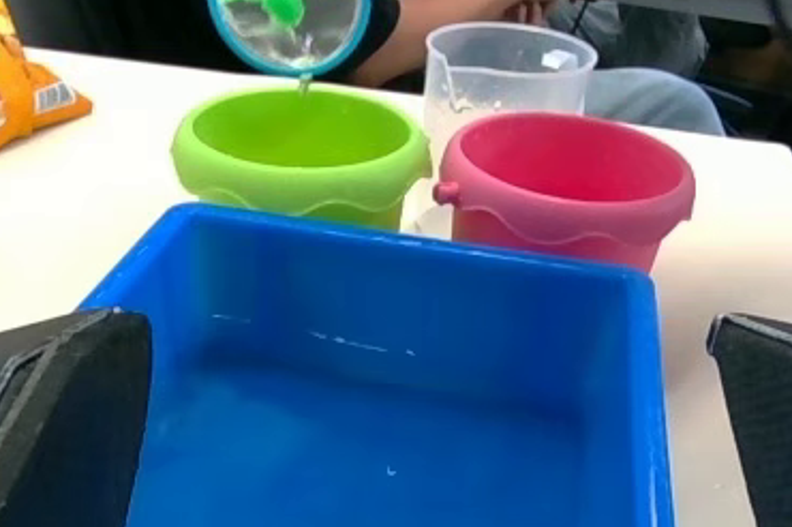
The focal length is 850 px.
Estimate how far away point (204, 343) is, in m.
0.377
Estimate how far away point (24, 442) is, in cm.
6.4
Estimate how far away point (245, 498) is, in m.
0.309
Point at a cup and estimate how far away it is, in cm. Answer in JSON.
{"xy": [551, 157], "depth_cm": 42.8}
